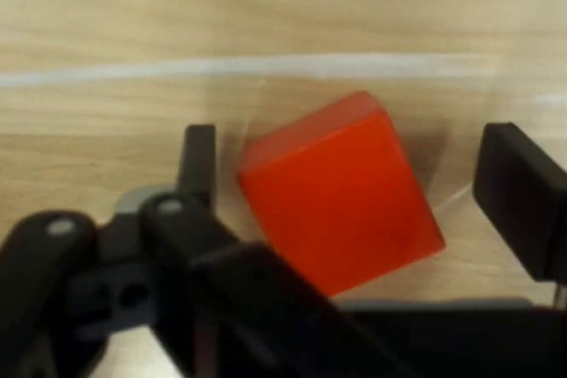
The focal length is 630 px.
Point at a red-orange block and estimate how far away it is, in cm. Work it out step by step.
Position in the image: (341, 201)
Edge pixels: (264, 234), (410, 165)
Size in the image = √((410 − 264)² + (234 − 165)²) = 161 px
Real size ≈ 3.7 cm
Distance = focal length × real size ÷ size in the image = 630 × 3.7 ÷ 161 = 14.5 cm
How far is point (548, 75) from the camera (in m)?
0.163
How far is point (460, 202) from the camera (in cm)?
17.1
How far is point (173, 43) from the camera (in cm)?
16.9
